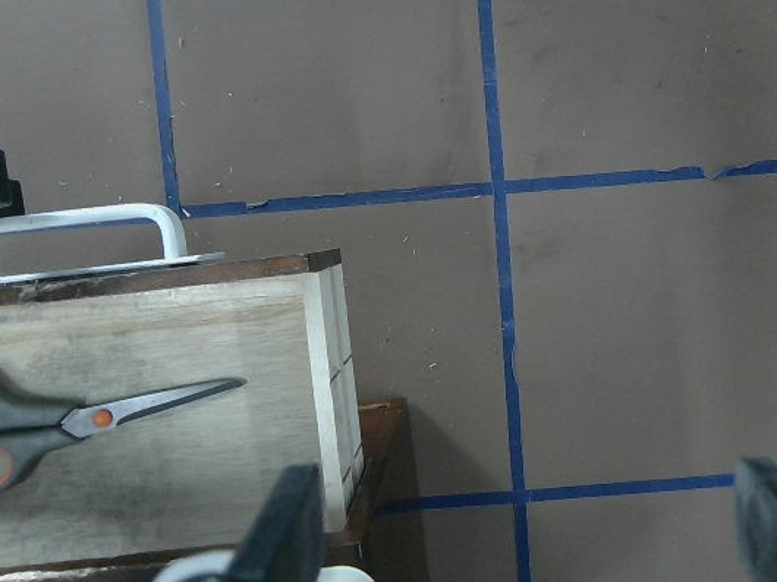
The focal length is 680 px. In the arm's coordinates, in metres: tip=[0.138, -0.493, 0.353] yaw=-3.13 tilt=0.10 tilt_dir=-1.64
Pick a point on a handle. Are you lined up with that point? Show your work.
Handle: at (24, 449)
Spot straight below the gripper: (489, 306)
Offset right in the picture ≈ -0.266 m
Offset up in the picture ≈ -0.059 m
Picture right, in the arm's axes = (cos(yaw), sin(yaw)) = (cos(-3.13), sin(-3.13)) = (-1.000, -0.012)
Picture up, in the arm's axes = (-sin(yaw), cos(yaw)) = (0.012, -1.000)
Move = offset right × picture right + offset up × picture up = -0.266 × (-1.000, -0.012) + (-0.059) × (0.012, -1.000) = (0.265, 0.062) m
New position = tip + move = (0.138, -0.493) + (0.265, 0.062) = (0.403, -0.431) m
Length of the move = √(0.265² + 0.062²) = 0.272 m
Lined up (within 0.02 m)? 0.272 ≥ 0.02, so no
